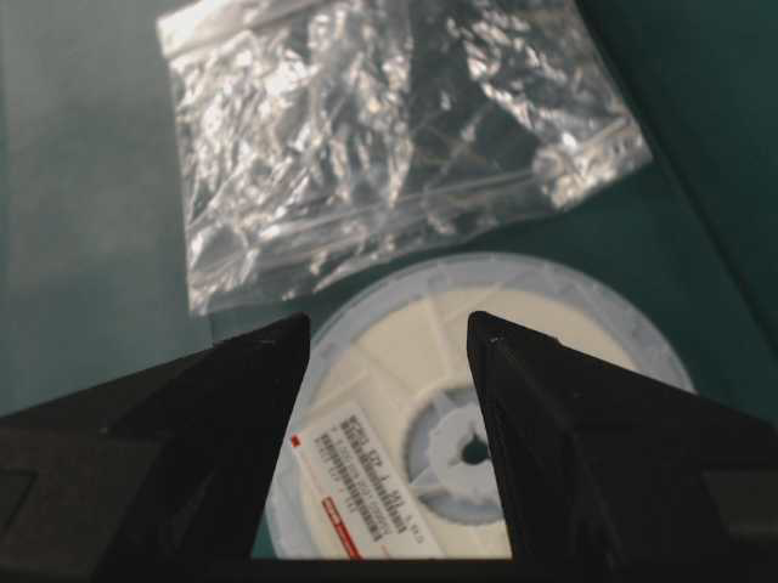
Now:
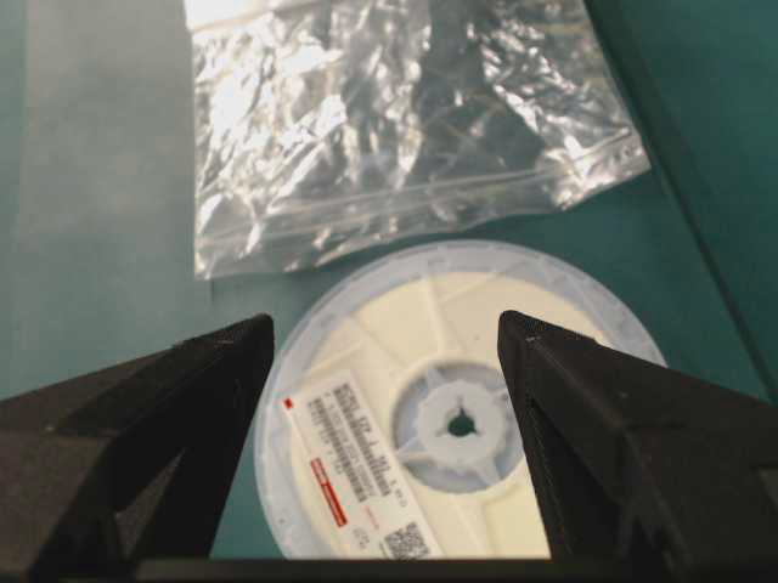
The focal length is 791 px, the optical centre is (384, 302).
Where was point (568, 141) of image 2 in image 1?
[563, 136]
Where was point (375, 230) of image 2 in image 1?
[371, 249]
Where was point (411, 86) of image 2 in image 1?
[396, 94]
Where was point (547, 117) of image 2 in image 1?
[540, 112]
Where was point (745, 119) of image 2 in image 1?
[751, 95]
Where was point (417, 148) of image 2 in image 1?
[408, 159]
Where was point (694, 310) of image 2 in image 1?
[712, 307]
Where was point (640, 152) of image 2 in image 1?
[640, 142]
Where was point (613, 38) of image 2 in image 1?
[603, 21]
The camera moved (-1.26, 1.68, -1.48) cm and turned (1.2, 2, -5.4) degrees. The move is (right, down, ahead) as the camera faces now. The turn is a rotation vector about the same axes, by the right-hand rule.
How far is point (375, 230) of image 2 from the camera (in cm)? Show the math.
In image 1: (371, 249)
Lens distortion: small
With the camera's turn undone = (371, 249) rotated by (-1.2, -2, 5.4) degrees = (348, 263)
Shift in y = 263 − 230 = 33 px
Pixels from centre = 263 − 302 = -39 px
Depth = (focal length × move down − pixels from centre × move ahead) / shift = (791 × 1.68 − (-39) × (-1.48)) / 33 = (1328.88 − 57.72) / 33 = 1271.16 / 33 = 38.5 cm
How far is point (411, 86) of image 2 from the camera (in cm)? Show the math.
In image 1: (396, 94)
Lens distortion: small
With the camera's turn undone = (396, 94) rotated by (-1.2, -2, 5.4) degrees = (387, 112)
Shift in y = 112 − 86 = 26 px
Pixels from centre = 112 − 302 = -190 px
Depth = (focal length × move down − pixels from centre × move ahead) / shift = (791 × 1.68 − (-190) × (-1.48)) / 26 = (1328.88 − 281.2) / 26 = 1047.68 / 26 = 40.3 cm
